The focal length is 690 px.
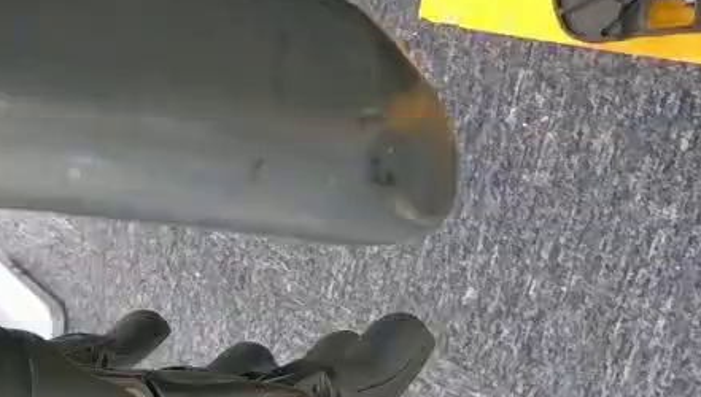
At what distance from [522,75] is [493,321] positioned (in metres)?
0.21

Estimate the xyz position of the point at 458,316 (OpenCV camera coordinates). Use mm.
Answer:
(99, 112, 664)

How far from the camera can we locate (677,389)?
1.808 ft

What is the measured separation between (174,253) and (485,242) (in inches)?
18.02

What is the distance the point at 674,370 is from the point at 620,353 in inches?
1.52

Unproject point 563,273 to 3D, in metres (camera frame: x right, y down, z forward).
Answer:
(0.172, 0.064, 0.602)

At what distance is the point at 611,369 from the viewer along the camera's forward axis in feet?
1.90

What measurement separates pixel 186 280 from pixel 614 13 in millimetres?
594

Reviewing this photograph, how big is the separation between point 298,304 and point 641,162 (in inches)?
15.10

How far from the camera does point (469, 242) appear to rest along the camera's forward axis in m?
0.65

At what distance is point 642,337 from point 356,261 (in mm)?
280

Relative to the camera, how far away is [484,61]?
63.9 centimetres

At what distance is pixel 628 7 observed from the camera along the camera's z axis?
1.798 feet

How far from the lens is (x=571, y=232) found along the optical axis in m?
0.60

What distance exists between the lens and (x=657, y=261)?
1.833 ft

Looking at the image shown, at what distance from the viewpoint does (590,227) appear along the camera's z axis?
0.59 meters

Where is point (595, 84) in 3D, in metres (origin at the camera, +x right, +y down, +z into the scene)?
(0.185, -0.085, 0.583)

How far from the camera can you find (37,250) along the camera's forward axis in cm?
117.2
